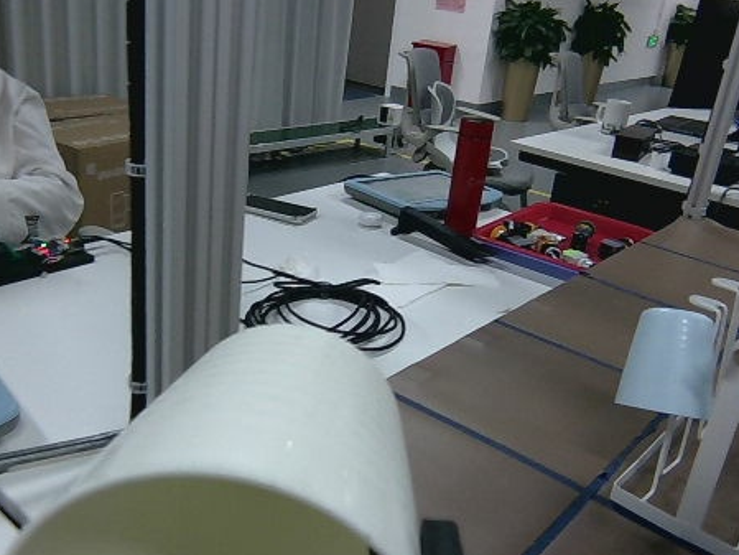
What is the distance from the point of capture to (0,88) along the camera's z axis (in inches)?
58.73

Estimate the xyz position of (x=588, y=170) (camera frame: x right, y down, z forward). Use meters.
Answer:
(0.637, -0.311, 2.235)

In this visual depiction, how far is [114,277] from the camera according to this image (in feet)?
3.79

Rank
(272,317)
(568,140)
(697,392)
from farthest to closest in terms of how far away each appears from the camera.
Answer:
1. (568,140)
2. (272,317)
3. (697,392)

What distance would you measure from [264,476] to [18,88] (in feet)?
5.31

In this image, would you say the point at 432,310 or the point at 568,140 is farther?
the point at 568,140

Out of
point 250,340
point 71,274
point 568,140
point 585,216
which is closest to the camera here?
point 250,340

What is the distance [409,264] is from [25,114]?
831mm

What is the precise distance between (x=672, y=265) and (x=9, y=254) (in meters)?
1.02

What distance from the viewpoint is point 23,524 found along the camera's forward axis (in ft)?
2.18

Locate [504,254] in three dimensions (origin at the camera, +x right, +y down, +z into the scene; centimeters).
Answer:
(23.8, -4.0, 134.7)

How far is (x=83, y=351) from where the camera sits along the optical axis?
946 millimetres

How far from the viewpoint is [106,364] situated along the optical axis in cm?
92.2

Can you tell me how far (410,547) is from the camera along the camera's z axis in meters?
0.13

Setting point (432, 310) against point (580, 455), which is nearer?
point (580, 455)

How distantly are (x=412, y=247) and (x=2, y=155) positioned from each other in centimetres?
79.7

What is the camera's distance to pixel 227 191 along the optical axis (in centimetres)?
50.6

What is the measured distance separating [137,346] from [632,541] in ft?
1.37

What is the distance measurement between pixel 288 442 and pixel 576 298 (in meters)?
0.98

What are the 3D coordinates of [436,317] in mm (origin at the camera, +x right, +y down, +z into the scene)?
(101, 59, 1139)

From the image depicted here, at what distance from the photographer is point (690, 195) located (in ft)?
4.74

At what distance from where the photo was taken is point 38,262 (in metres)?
1.14

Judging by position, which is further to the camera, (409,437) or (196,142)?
(409,437)
